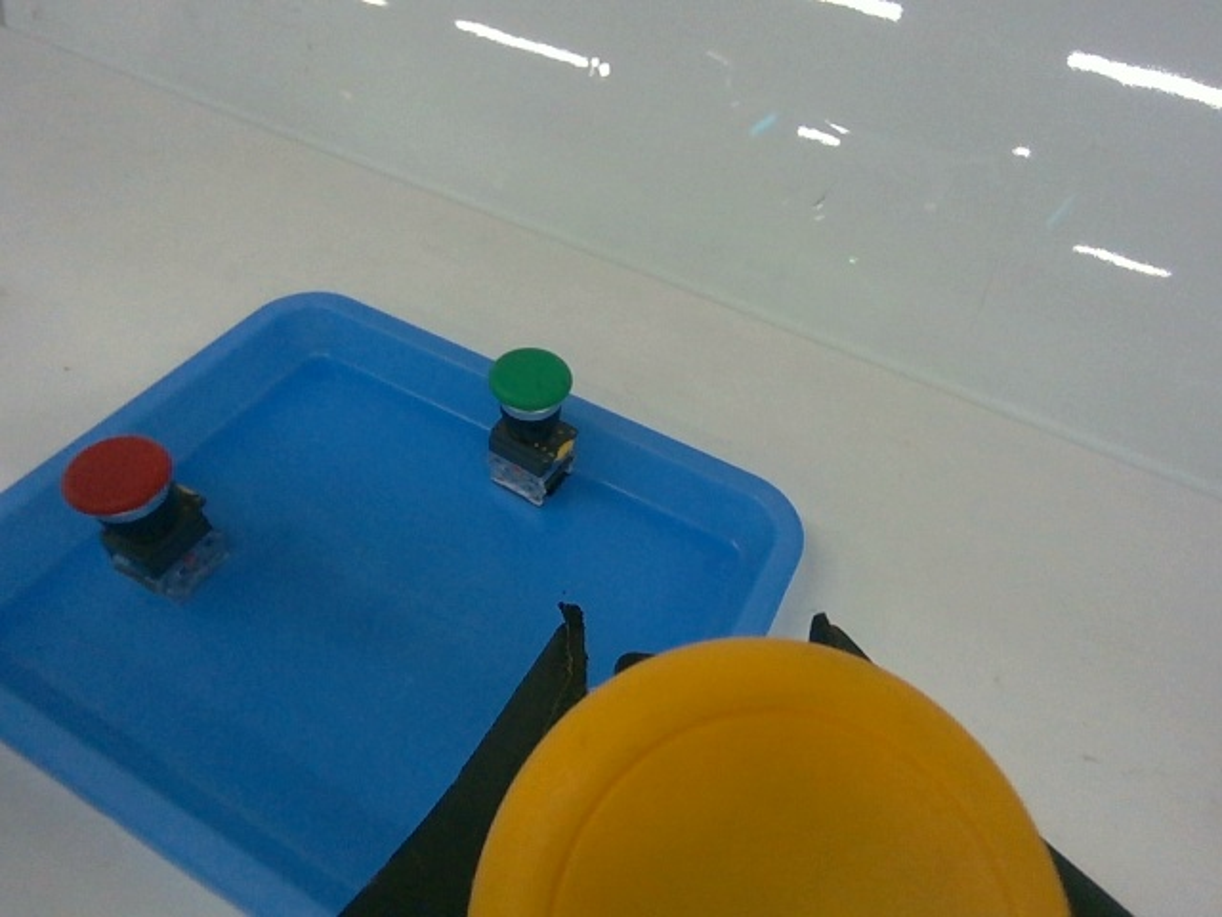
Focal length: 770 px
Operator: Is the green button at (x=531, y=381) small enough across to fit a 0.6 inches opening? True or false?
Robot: False
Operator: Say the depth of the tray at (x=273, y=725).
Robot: Its depth is about 12.2 inches.
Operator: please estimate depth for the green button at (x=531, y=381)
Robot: It's about 13.6 inches away.
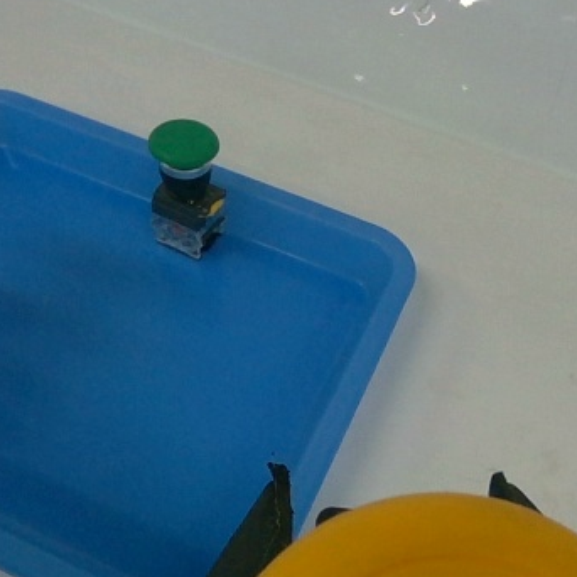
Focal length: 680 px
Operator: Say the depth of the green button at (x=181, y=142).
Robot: Its depth is about 14.3 inches.
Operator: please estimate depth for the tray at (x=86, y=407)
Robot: It's about 13.6 inches away.
